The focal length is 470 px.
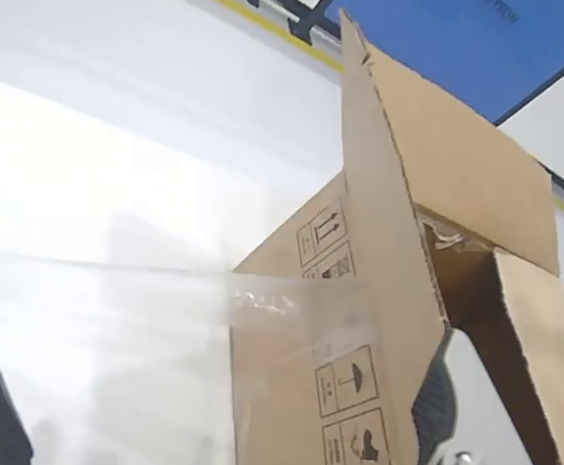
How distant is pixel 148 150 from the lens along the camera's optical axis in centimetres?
47.6

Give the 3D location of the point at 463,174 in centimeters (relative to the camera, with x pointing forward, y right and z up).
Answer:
(43.0, 15.0, 4.7)

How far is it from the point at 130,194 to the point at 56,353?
6.84 inches

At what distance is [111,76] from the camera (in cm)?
148.4

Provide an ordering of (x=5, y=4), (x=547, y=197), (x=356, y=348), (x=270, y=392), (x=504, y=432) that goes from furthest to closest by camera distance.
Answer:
(x=5, y=4)
(x=547, y=197)
(x=270, y=392)
(x=356, y=348)
(x=504, y=432)

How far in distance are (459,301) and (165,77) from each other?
142.5cm

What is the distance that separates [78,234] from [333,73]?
7.470 ft

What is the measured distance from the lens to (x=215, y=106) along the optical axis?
1730 millimetres

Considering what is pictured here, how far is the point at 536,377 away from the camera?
37.7 cm

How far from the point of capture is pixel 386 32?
2600 mm

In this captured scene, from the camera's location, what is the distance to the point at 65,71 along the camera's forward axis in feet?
4.495

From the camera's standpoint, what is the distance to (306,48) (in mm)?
2462

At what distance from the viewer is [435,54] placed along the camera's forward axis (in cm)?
274.0

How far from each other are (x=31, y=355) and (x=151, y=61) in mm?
1539

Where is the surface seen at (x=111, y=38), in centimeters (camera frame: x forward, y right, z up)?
(158.4, -56.4, 64.6)

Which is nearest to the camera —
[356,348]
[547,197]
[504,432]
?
[504,432]

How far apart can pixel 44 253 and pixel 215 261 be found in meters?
0.163

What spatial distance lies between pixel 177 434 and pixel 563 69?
3.200 metres

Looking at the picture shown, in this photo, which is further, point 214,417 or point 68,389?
point 214,417

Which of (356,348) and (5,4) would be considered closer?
(356,348)

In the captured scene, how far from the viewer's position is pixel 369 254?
0.920ft

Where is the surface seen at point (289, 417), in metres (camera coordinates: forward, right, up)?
(0.310, 0.007, -0.126)

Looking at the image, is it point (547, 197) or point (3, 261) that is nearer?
point (3, 261)
